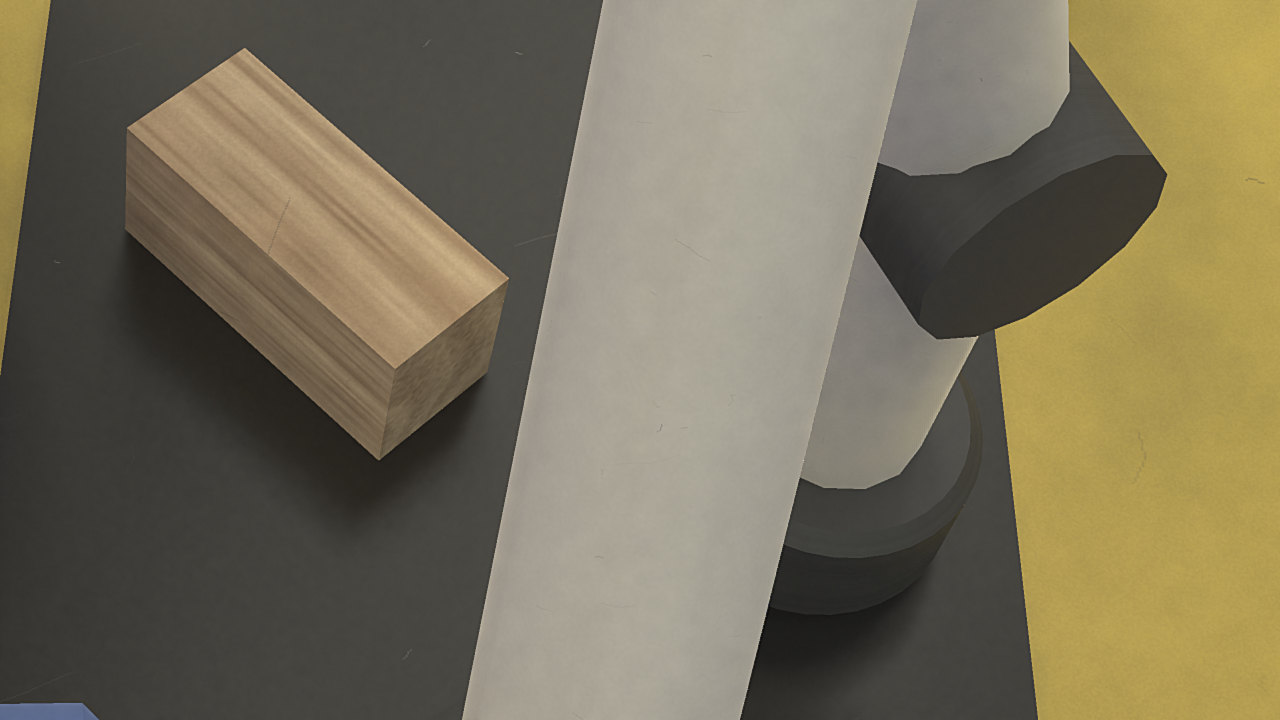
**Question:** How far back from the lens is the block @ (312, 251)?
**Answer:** 564 millimeters.

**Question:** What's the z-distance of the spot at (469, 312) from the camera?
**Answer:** That's 564 millimeters.

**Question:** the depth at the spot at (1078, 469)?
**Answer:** Roughly 618 millimeters from the viewpoint.

